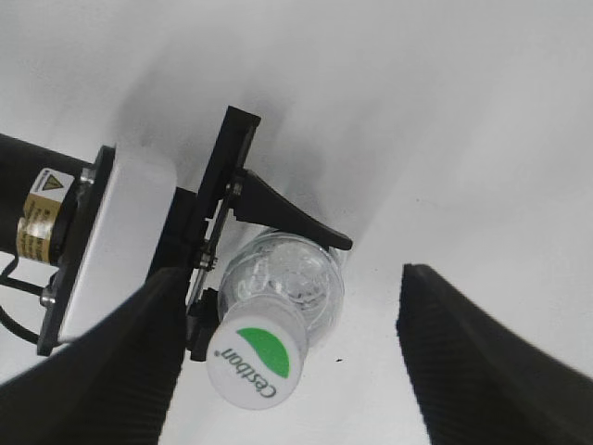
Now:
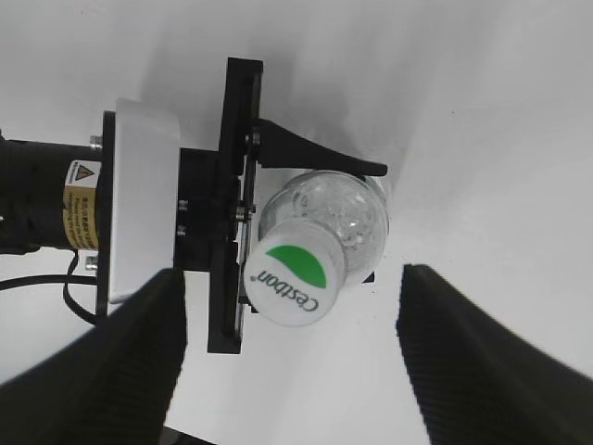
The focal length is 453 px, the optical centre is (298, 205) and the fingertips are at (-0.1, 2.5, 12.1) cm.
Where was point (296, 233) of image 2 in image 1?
[269, 316]
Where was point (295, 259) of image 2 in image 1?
[263, 344]
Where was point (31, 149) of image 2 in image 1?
[2, 145]
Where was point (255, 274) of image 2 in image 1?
[220, 350]
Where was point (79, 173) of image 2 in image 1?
[47, 184]
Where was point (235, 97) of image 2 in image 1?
[226, 145]
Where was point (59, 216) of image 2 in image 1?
[14, 222]
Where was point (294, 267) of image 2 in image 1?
[260, 352]
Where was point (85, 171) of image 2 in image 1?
[54, 183]
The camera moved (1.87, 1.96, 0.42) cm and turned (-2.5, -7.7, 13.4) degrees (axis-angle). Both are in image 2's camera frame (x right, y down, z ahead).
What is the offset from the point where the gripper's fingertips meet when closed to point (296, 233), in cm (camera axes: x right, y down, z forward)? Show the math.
In image 1: (269, 316)
Lens distortion: small
Corrected for the turn = (269, 316) rotated by (2.5, 7.7, -13.4) degrees = (354, 292)
Parallax in y = 292 - 233 = 59 px
Pixels from centre = 292 - 205 = 87 px
Depth = (focal length · move down - pixels from centre · move ahead) / parallax = (453 · 1.96 - 87 · 0.42) / 59 = (887.88 - 36.54) / 59 = 851.34 / 59 = 14.4 cm
Right of the camera = (x - centre x) · depth / focal length = (296 - 298) · 14.4 / 453 = -0.1 cm
Down from the camera = (y - centre y) · depth / focal length = (233 - 205) · 14.4 / 453 = 0.9 cm
From the fingertips = (right, down, depth) - fingertips = (-0.1, 0.9, 14.4) - (-0.1, 2.5, 12.1) = (0.0, -1.6, 2.3) cm
Is that point where the fingertips would close? no
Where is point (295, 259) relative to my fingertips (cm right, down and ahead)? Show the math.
In image 1: (263, 344)
Lens distortion: small
Corrected for the turn = (263, 344) rotated by (2.5, 7.7, -13.4) degrees = (354, 320)
Parallax in y = 320 - 259 = 61 px
Pixels from centre = 320 - 205 = 115 px
Depth = (focal length · move down - pixels from centre · move ahead) / parallax = (453 · 1.96 - 115 · 0.42) / 61 = (887.88 - 48.3) / 61 = 839.58 / 61 = 13.8 cm
Right of the camera = (x - centre x) · depth / focal length = (295 - 298) · 13.8 / 453 = -0.1 cm
Down from the camera = (y - centre y) · depth / focal length = (259 - 205) · 13.8 / 453 = 1.6 cm
From the fingertips = (right, down, depth) - fingertips = (-0.1, 1.6, 13.8) - (-0.1, 2.5, 12.1) = (0.0, -0.9, 1.7) cm
Is that point where the fingertips would close? no
